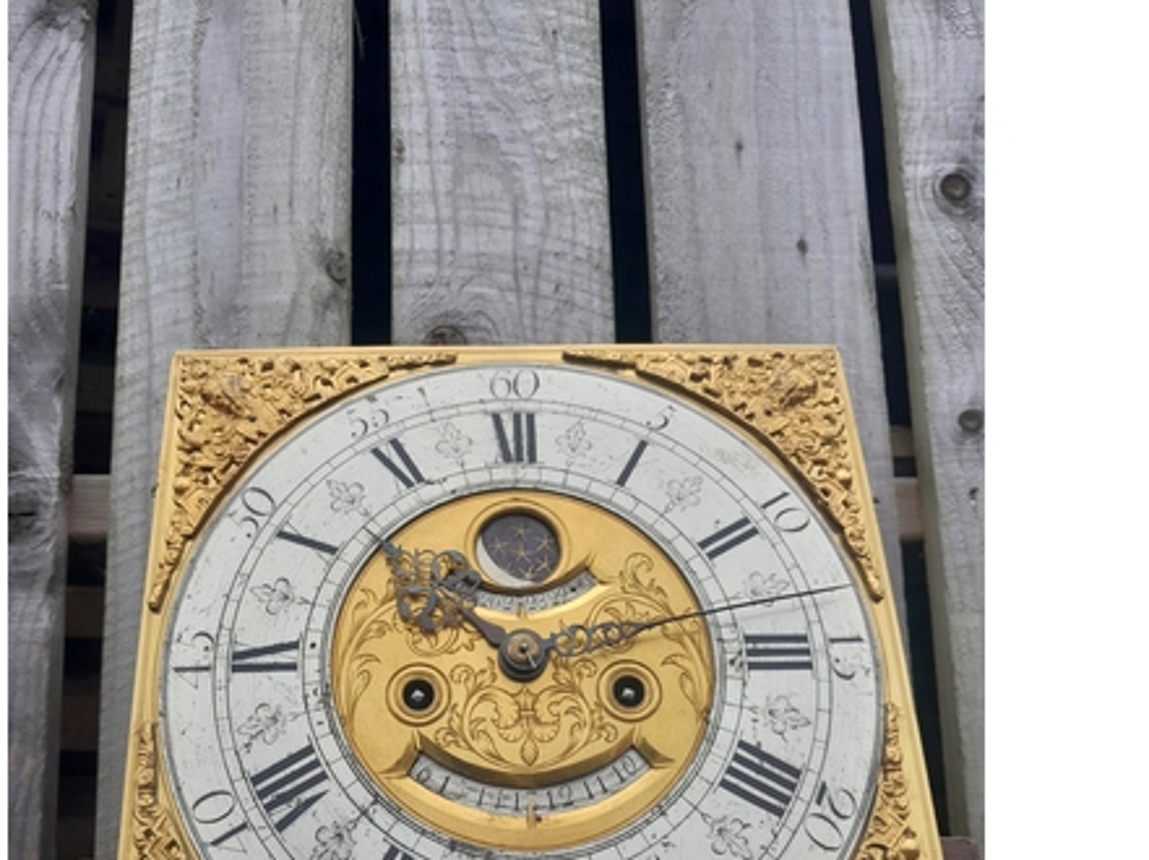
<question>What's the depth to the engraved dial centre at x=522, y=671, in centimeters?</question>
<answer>Somewhere near 84.8 centimeters.</answer>
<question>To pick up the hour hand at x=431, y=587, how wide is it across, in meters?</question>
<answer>Close to 0.033 meters.</answer>
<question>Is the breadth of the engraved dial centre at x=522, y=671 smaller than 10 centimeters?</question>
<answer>No.</answer>
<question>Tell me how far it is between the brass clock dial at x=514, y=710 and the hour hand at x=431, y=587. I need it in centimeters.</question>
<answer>roughly 5.8 centimeters</answer>
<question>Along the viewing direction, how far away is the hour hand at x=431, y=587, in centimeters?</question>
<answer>The depth is 85.8 centimeters.</answer>
